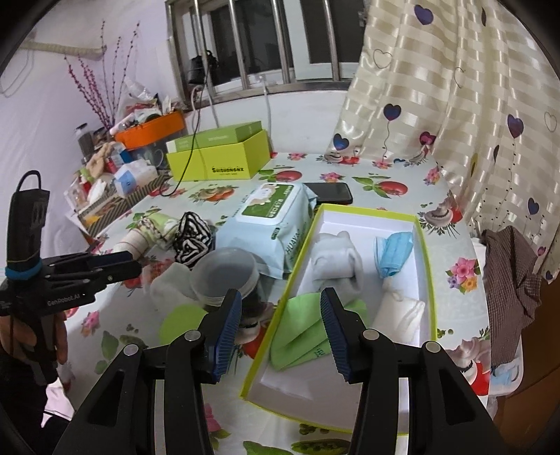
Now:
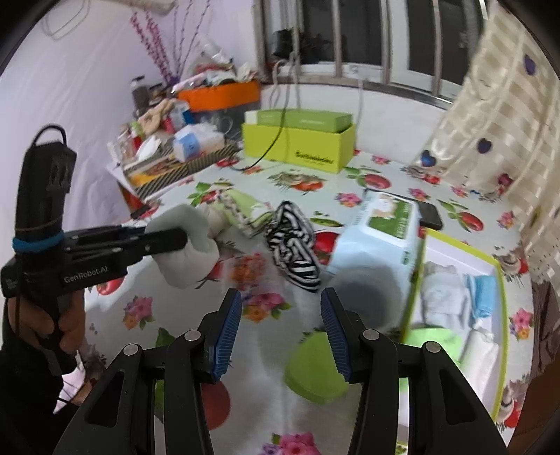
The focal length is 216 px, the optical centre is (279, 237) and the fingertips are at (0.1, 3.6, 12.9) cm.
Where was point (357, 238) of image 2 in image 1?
[232, 226]
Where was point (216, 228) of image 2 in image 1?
[141, 247]
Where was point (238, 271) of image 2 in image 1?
[154, 276]
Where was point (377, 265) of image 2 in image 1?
[248, 245]
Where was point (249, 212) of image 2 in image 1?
[163, 228]
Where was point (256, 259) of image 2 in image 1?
[167, 264]
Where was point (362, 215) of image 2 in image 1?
[241, 207]
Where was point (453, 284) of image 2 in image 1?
[336, 247]
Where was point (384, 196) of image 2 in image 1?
[267, 185]
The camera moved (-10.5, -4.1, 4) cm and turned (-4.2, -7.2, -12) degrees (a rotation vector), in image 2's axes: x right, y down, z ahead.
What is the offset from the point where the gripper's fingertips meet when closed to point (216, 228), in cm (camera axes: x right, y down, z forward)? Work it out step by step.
Same point in image 1: (141, 247)
Lens distortion: too large to triangulate
Depth by eye ≈ 31.0 cm
Right of the camera ≈ -9.3 cm
Down from the camera ≈ -1.4 cm
From the fingertips = (right, down, depth) - fingertips = (-9.3, -1.4, 31.0) - (0.1, 3.6, 12.9) = (-9.4, -5.0, 18.1) cm
Between the fingers? no
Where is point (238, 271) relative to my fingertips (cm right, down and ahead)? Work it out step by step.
Same point in image 1: (154, 276)
Lens distortion: too large to triangulate
Depth by eye ≈ 23.6 cm
Right of the camera = (x - centre x) · depth / focal length = (238 - 279) · 23.6 / 216 = -4.5 cm
Down from the camera = (y - centre y) · depth / focal length = (271 - 237) · 23.6 / 216 = 3.7 cm
From the fingertips = (right, down, depth) - fingertips = (-4.5, 3.7, 23.6) - (0.1, 3.6, 12.9) = (-4.6, 0.1, 10.7) cm
Between the fingers? no
